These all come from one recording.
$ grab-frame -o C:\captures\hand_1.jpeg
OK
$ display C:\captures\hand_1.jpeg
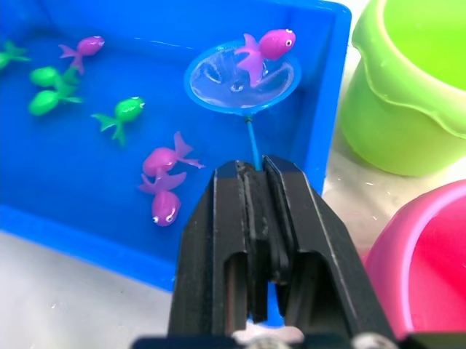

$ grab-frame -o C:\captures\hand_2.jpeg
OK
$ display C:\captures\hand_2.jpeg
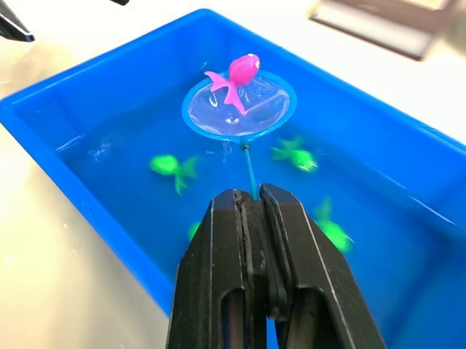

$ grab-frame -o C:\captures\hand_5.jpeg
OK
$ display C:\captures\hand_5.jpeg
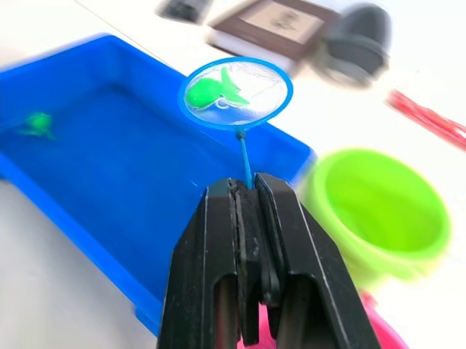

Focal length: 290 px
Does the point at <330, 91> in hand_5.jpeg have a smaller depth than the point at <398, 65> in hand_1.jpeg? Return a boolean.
False
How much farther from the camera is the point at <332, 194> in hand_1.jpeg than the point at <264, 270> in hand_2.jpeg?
0.147 m.
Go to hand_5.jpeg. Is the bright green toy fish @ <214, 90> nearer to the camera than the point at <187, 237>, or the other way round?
The point at <187, 237>.
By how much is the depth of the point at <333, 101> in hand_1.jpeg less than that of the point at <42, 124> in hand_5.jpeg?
0.114 m.
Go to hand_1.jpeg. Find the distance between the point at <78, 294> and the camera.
0.181 m.
